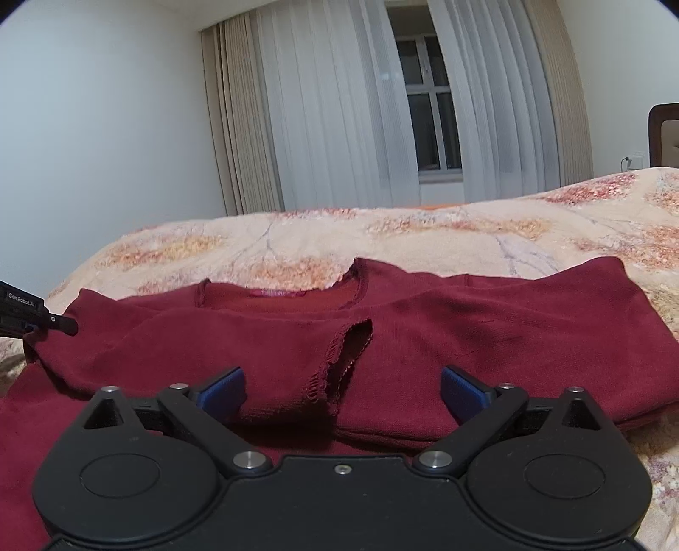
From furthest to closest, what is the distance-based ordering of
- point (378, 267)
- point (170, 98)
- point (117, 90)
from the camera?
1. point (170, 98)
2. point (117, 90)
3. point (378, 267)

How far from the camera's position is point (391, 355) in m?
0.17

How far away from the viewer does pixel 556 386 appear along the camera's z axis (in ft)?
0.36

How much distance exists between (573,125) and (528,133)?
1.489 ft

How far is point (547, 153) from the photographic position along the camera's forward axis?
6.730ft

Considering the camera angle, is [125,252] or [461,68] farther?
[461,68]

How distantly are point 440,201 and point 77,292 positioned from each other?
8.091ft

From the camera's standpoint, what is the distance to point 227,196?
2615 mm

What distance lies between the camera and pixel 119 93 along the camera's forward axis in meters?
1.33

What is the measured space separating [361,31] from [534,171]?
1.85 m

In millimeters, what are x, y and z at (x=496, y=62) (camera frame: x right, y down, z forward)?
(1243, -1867, 1858)

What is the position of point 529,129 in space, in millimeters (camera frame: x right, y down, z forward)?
(1513, -1330, 2017)

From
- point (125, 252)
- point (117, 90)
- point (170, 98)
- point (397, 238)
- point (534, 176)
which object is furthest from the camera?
point (534, 176)

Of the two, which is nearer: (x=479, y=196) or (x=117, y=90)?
(x=117, y=90)

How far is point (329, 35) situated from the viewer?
2003 mm

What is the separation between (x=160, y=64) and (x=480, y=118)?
2.54 m

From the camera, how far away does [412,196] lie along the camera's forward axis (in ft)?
7.98

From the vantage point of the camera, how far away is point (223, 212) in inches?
102.75

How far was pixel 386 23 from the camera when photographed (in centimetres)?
189.9

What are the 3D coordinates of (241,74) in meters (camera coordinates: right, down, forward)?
(-0.902, -1.902, 2.196)

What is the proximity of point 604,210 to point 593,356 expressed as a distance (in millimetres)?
483

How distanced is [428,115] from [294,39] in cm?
154.6

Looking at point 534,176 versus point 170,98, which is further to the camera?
point 534,176
